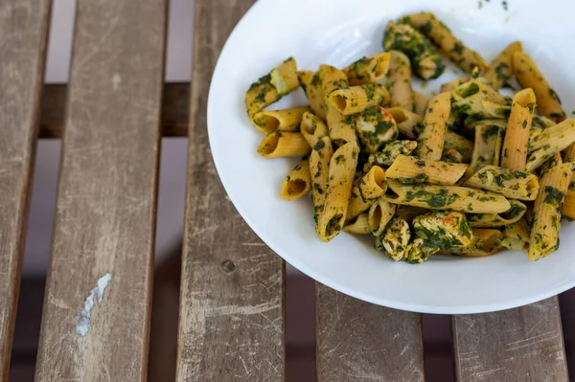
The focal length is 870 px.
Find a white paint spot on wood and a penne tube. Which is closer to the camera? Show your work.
White paint spot on wood: at (91, 303), depth ≈ 37.8 cm
Penne tube: at (447, 198), depth ≈ 34.4 cm
Compare the depths: 34.4 < 37.8
Answer: penne tube
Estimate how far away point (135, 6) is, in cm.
43.2
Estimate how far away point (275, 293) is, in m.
0.379
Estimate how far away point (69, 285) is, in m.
0.382
